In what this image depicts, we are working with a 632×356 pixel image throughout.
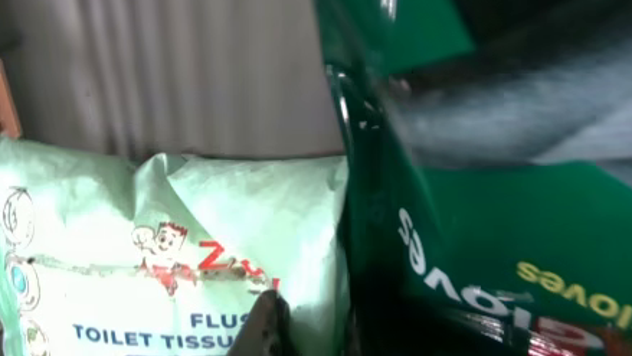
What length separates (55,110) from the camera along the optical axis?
0.14 metres

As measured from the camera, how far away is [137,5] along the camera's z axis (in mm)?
112

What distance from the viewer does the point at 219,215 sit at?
0.344 feet

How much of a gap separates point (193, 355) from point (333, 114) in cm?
6.2

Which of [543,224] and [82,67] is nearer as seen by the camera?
[543,224]

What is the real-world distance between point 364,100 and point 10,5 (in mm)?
105

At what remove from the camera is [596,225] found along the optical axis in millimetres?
74

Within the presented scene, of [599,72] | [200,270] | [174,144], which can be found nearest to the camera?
[599,72]

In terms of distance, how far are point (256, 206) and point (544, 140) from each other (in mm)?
58

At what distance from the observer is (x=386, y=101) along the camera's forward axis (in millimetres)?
83

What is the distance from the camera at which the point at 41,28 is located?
130 millimetres

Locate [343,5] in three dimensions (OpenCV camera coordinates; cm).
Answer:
(0.5, -3.1, 8.1)

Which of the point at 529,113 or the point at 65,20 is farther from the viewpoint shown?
the point at 65,20

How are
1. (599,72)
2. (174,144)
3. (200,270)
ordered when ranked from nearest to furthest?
1. (599,72)
2. (200,270)
3. (174,144)

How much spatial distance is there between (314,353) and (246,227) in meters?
0.04

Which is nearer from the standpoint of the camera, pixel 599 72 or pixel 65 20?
pixel 599 72

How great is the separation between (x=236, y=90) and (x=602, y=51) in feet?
0.24

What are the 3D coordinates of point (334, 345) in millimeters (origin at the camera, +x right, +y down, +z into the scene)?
(3, 27, 77)

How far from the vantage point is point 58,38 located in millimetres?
131

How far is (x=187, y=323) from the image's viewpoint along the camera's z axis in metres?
0.11

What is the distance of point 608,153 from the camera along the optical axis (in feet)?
0.23

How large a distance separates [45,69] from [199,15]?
2.47 inches

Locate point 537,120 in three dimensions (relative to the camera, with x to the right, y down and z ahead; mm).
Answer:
(35, -9, 72)
